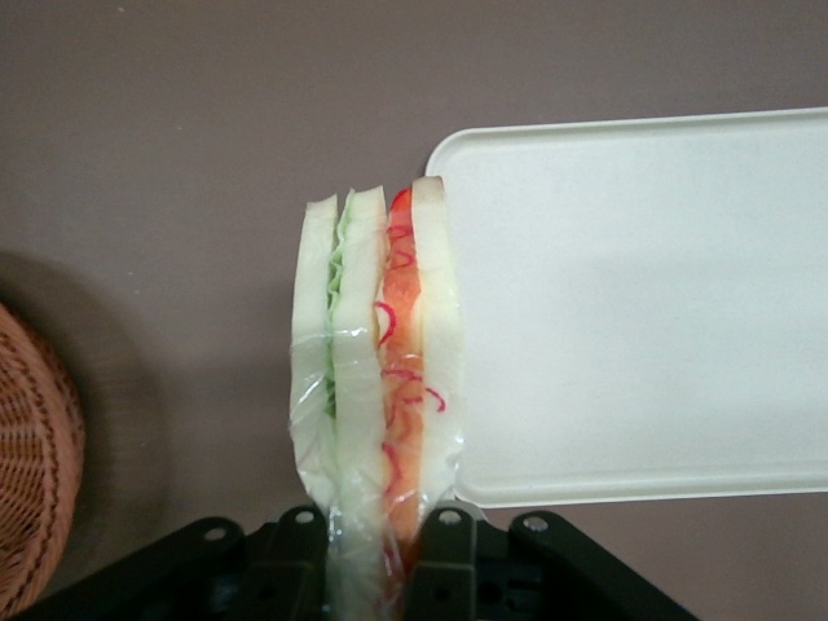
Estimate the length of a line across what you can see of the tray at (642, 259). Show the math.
Physical span: about 27.1 cm
Opposite edges: (626, 121), (645, 498)
Span in pixels = sqrt((645 - 626)^2 + (498 - 121)^2) = 377 px
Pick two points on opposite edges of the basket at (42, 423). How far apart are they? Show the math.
Physical span: about 16.3 cm
Opposite edges: (42, 339), (42, 590)
Span in pixels = 590 - 339 = 251 px
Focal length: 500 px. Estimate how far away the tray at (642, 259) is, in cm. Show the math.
Distance = focal length * physical span / span in pixels = 500 * 27.1 / 377 = 35.9 cm
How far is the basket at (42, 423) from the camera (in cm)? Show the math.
Distance = focal length * physical span / span in pixels = 500 * 16.3 / 251 = 32.5 cm
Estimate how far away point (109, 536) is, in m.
0.378
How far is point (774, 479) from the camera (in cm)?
36.5
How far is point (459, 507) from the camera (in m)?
0.120
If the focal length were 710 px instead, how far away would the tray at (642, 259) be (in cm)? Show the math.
Distance = focal length * physical span / span in pixels = 710 * 27.1 / 377 = 51.0 cm
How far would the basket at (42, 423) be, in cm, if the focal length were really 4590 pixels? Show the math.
Distance = focal length * physical span / span in pixels = 4590 * 16.3 / 251 = 298.1 cm
